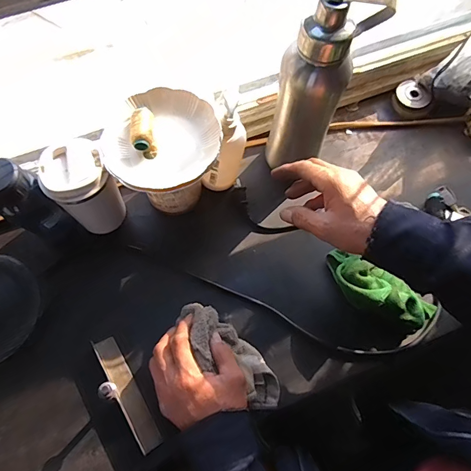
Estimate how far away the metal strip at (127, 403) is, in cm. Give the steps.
Edge pixels: (100, 340), (152, 450)
True span ≈ 15.1 cm
Span in the image = √((152 - 100)² + (450 - 340)²) = 122 px
Focal length ≈ 380 px
Depth = focal length × true span / span in the image = 380 × 15.1 / 122 = 47.0 cm
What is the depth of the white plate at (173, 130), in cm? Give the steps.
Edge pixels: (100, 139), (222, 139)
True span ≈ 15.3 cm
Span in the image = 222 - 100 = 122 px
Depth = focal length × true span / span in the image = 380 × 15.3 / 122 = 47.7 cm
